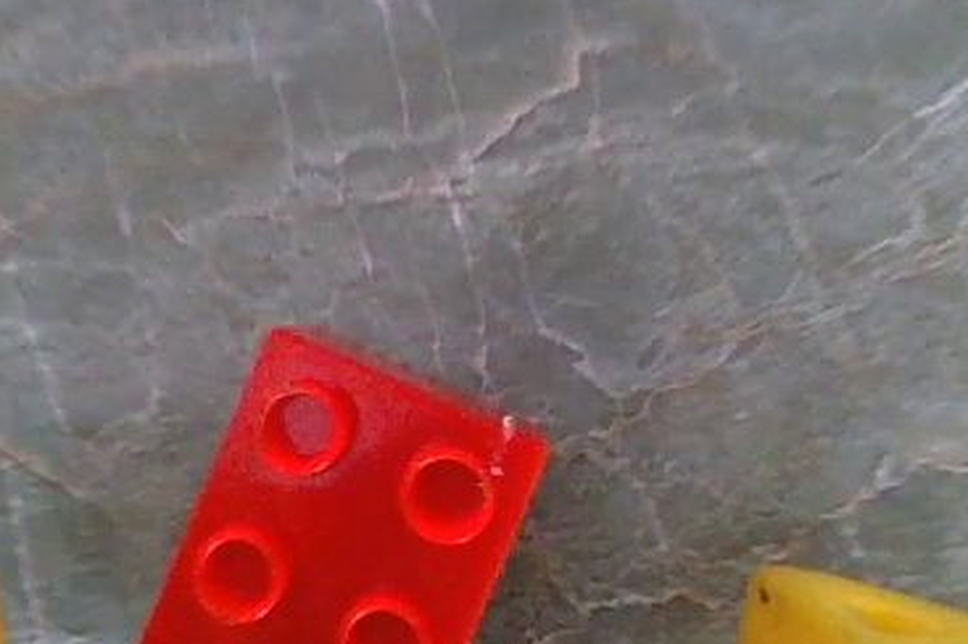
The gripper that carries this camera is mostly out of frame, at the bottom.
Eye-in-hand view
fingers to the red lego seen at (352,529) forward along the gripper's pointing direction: 12 millimetres
